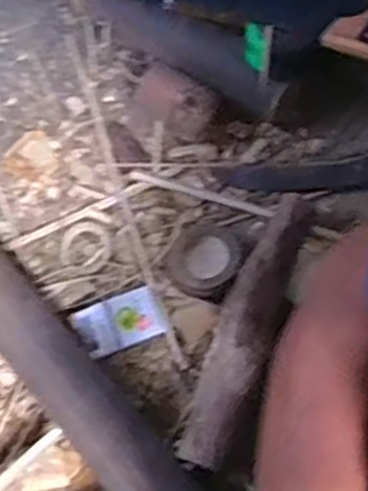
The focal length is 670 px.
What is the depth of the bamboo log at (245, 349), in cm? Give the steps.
Opposite edges: (292, 194), (200, 468)
Physical span ≈ 30.1 cm
Span in the image = √((292 − 200)² + (468 − 194)²) = 289 px
Distance = focal length × physical span ÷ span in the image = 670 × 30.1 ÷ 289 = 69.8 cm
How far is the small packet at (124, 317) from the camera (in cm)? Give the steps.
Opposite edges: (81, 337), (158, 308)
Physical span ≈ 8.9 cm
Span in the image = √((158 − 81)² + (337 − 308)²) = 82 px
Distance = focal length × physical span ÷ span in the image = 670 × 8.9 ÷ 82 = 72.7 cm
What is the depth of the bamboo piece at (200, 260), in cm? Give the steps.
Opposite edges: (223, 227), (188, 295)
Physical span ≈ 8.3 cm
Span in the image = √((223 − 188)² + (295 − 227)²) = 76 px
Distance = focal length × physical span ÷ span in the image = 670 × 8.3 ÷ 76 = 73.2 cm
